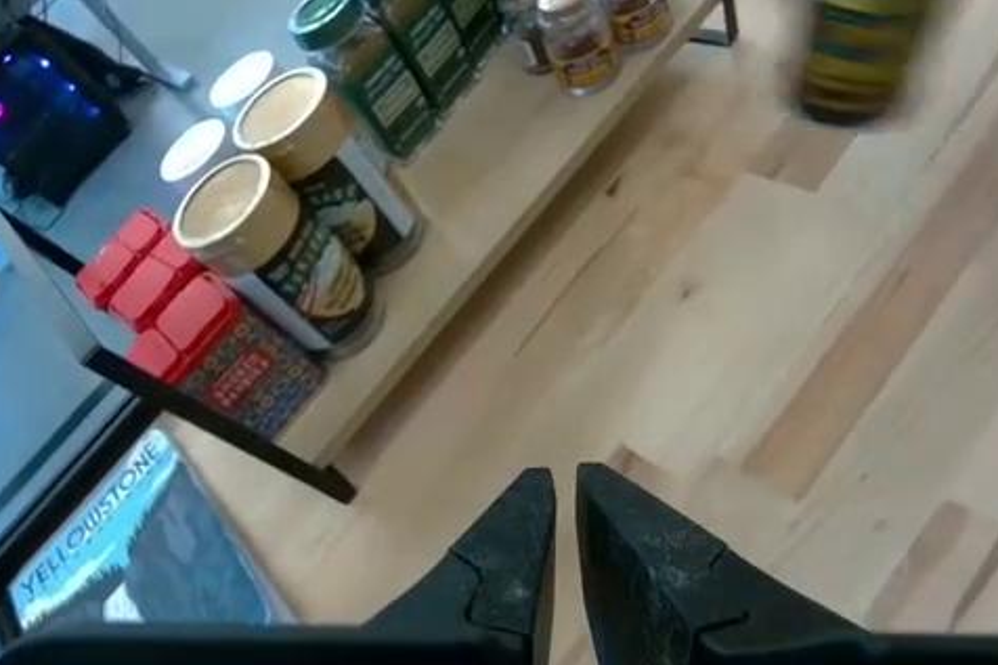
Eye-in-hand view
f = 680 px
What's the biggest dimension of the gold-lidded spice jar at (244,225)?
Approximately 122mm.
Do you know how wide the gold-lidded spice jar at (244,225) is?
Approximately 53mm.
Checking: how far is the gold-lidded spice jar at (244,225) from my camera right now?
Approximately 314mm.
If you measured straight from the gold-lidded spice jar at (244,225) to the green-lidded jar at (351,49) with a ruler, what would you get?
Approximately 158mm.
